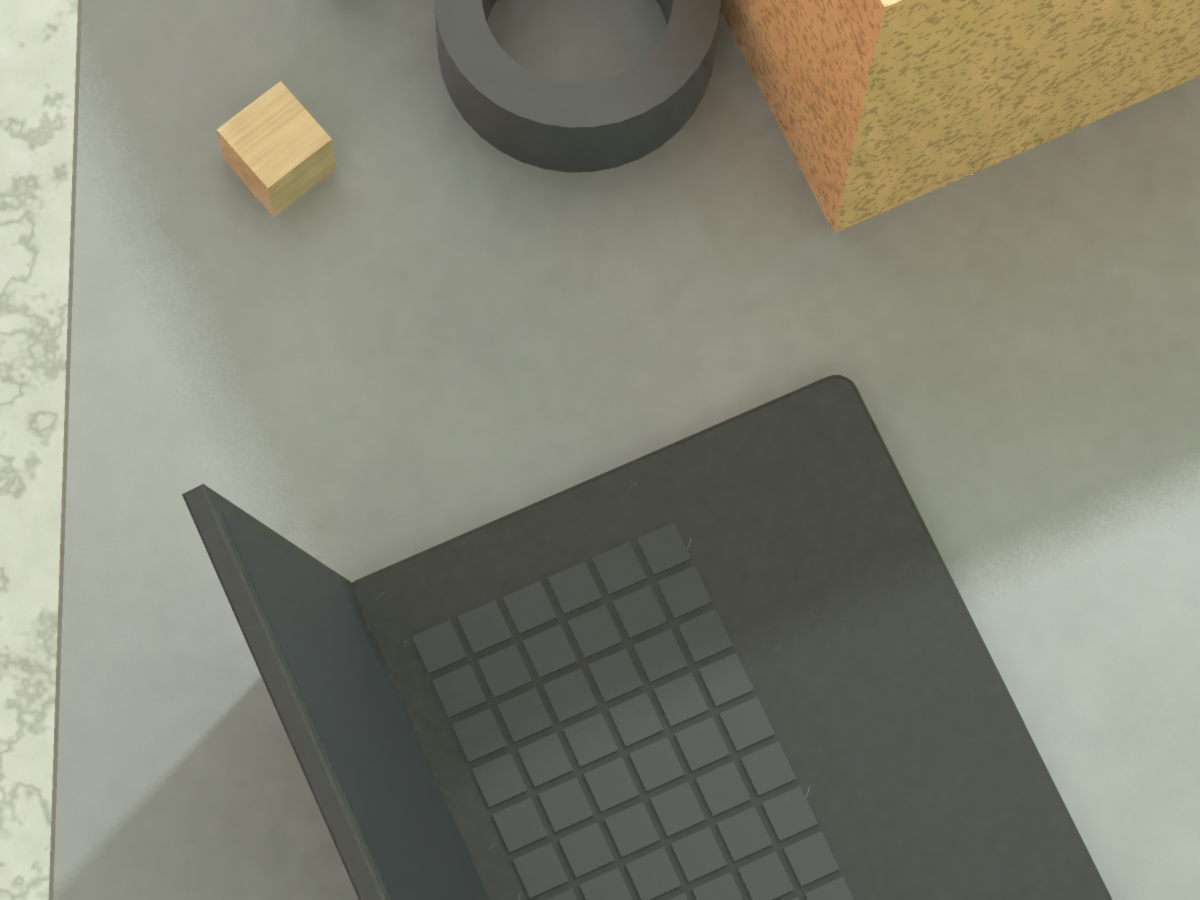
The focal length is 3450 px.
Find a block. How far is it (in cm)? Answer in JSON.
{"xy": [277, 149], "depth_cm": 136.2}
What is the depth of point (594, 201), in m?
1.393
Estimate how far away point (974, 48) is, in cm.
125.9
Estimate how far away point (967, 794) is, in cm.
131.2
